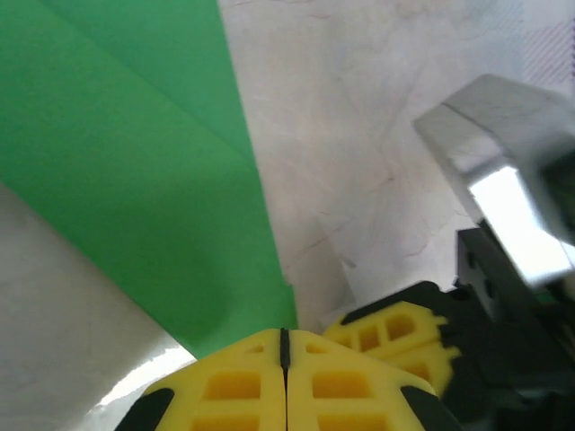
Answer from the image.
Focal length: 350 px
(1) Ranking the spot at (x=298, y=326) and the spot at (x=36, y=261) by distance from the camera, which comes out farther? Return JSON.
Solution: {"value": "spot at (x=298, y=326)"}
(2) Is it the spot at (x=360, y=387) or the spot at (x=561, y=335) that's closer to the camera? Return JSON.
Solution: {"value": "spot at (x=360, y=387)"}
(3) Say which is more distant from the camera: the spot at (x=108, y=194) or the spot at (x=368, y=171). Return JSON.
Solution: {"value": "spot at (x=368, y=171)"}
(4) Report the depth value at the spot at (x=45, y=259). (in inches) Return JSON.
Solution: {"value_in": 3.1}
